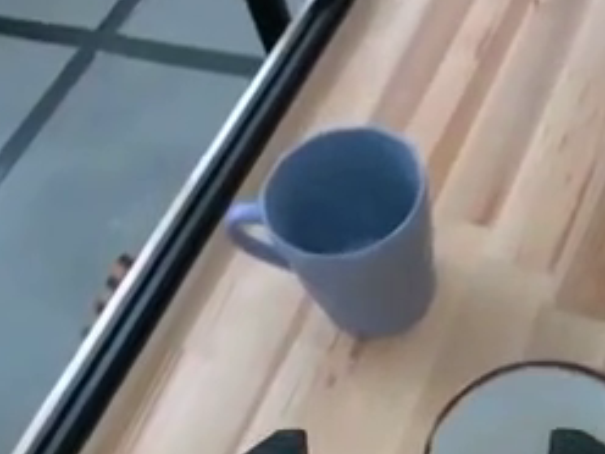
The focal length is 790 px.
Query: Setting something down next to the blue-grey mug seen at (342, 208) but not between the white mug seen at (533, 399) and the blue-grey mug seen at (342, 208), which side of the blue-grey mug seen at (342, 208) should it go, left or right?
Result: left
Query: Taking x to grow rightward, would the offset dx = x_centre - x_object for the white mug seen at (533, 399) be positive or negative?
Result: negative
